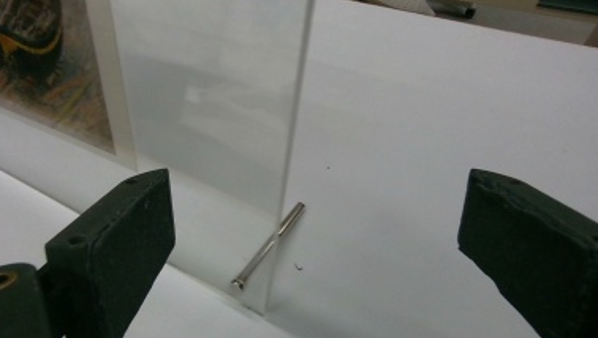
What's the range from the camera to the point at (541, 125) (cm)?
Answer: About 27.8 cm.
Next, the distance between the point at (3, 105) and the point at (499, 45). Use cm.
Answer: About 43.9 cm.
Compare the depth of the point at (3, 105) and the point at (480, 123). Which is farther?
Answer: The point at (480, 123).
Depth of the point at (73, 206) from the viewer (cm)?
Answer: About 20.5 cm.
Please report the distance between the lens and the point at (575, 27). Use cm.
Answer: About 178.1 cm.
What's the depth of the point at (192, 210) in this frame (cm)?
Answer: About 20.6 cm.
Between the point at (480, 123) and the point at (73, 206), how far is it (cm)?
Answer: About 29.7 cm.
